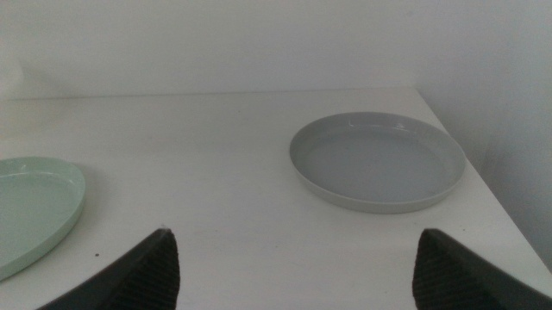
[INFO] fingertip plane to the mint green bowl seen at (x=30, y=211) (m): 0.233
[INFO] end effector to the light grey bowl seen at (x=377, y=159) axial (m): 0.309
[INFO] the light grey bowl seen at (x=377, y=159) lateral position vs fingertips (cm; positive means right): +10.6
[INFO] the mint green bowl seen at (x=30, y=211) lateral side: left
